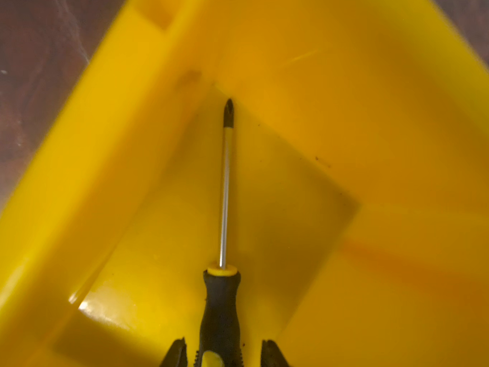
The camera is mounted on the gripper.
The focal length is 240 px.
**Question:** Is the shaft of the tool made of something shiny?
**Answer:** Yes, it looks like shiny metal.

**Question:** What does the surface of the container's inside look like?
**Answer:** It is smooth and shiny, with a few small dark marks.

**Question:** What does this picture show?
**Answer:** A screwdriver with a black and yellow handle lies in a yellow plastic bin, with the dark tips of a gripper at the bottom edge.

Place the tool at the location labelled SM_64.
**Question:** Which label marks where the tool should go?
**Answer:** SM_64

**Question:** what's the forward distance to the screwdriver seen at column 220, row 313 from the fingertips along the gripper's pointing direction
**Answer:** 0.7 inches

